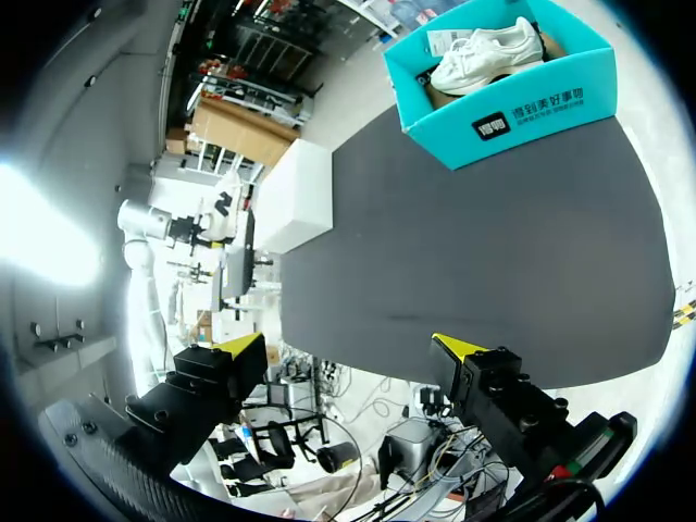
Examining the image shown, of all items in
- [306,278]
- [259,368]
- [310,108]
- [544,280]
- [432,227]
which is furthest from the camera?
[310,108]

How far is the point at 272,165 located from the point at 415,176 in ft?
12.467

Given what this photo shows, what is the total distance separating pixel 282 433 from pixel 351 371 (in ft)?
3.396

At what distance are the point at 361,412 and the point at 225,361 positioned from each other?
185.8cm

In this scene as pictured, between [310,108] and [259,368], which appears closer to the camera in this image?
[259,368]

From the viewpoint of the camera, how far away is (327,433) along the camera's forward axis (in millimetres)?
1765

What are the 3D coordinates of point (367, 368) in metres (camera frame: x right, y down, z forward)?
(0.043, 0.275, 0.520)

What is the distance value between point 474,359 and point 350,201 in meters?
0.617

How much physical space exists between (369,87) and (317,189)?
2114 mm

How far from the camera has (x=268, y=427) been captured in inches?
57.14

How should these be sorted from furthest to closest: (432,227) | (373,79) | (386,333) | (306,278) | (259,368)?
1. (373,79)
2. (306,278)
3. (386,333)
4. (432,227)
5. (259,368)

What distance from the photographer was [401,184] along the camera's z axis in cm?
50.7

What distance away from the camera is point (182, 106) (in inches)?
118.94

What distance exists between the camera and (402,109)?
31.8 cm

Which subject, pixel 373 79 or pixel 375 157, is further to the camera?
pixel 373 79

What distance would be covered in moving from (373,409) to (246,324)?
2870mm

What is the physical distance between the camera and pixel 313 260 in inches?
30.43

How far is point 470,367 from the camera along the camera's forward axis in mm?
66

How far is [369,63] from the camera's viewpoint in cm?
207.3

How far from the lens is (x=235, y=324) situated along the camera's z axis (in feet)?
11.159

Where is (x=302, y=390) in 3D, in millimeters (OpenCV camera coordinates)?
(-425, 1223, 1810)

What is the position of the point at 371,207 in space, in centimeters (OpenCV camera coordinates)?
(5.6, -12.7, 58.2)

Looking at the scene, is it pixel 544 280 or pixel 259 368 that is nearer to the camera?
pixel 259 368
